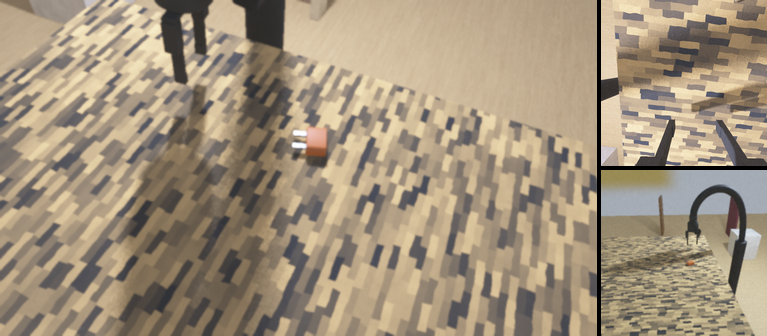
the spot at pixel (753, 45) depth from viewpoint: 14 centimetres
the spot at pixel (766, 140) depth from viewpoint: 16 centimetres
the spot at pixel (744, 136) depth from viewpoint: 17 centimetres
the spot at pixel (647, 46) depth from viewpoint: 14 centimetres
